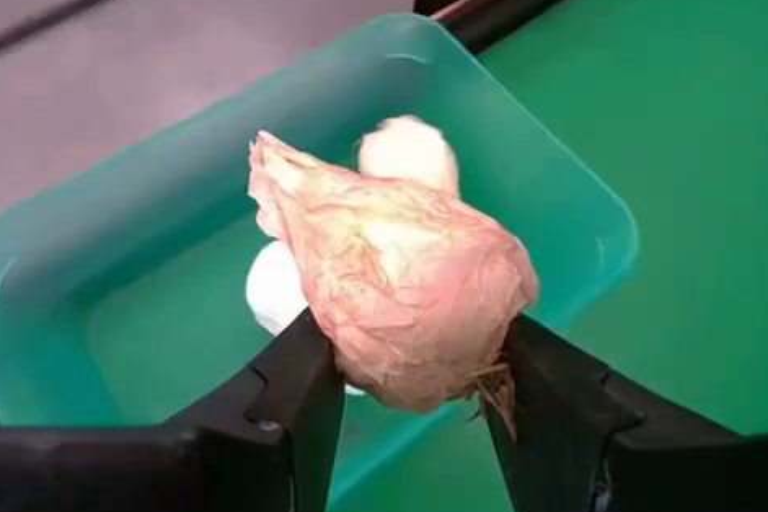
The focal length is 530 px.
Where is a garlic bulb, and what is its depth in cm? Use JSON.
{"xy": [400, 289], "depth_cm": 8.4}
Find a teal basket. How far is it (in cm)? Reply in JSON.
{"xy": [33, 263], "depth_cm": 18.2}
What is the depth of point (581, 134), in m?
0.26
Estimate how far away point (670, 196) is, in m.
0.24
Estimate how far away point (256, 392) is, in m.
0.07
